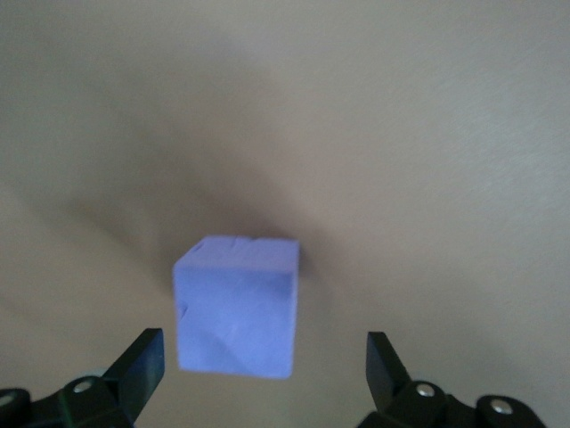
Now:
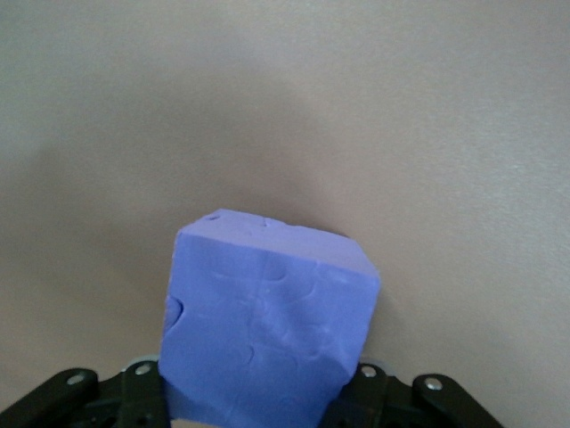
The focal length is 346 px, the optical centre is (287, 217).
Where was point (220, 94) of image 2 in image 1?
[197, 154]
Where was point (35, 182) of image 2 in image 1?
[67, 221]
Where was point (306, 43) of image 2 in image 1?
[254, 118]
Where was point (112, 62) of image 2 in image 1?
[115, 135]
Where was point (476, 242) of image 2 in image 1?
[381, 245]
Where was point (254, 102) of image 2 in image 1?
[222, 159]
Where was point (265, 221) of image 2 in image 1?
[238, 243]
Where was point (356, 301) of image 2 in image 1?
[289, 301]
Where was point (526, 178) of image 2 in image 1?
[409, 203]
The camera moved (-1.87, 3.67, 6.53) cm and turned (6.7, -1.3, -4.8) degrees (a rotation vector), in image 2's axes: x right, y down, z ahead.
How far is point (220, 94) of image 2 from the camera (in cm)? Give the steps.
Match in image 1: (197, 154)
Lens distortion: small
With the camera's turn undone = (197, 154) rotated by (-6.7, 1.3, 4.8) degrees = (210, 189)
Shift in y = 189 - 94 = 95 px
Pixels from centre = 189 - 217 = -28 px
Depth = (focal length × move down - pixels from centre × move ahead) / shift = (346 × 3.67 - (-28) × 6.53) / 95 = (1269.82 - (-182.84)) / 95 = 1452.66 / 95 = 15.3 cm
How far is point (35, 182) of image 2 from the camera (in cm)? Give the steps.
Match in image 1: (67, 221)
Lens distortion: small
With the camera's turn undone = (67, 221) rotated by (-6.7, 1.3, 4.8) degrees = (76, 243)
Shift in y = 243 - 182 = 61 px
Pixels from centre = 243 - 217 = 26 px
Depth = (focal length × move down - pixels from centre × move ahead) / shift = (346 × 3.67 - 26 × 6.53) / 61 = (1269.82 - 169.78) / 61 = 1100.04 / 61 = 18.0 cm
